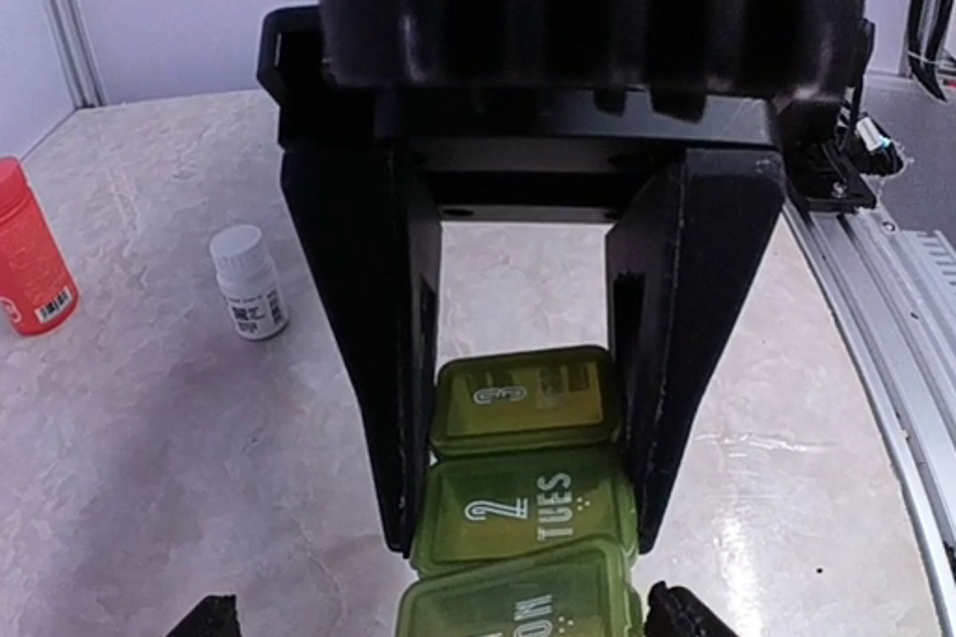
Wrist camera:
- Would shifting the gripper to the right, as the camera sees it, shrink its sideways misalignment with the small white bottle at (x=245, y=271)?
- No
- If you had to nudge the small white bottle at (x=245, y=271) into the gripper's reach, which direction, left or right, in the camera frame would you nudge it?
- Right
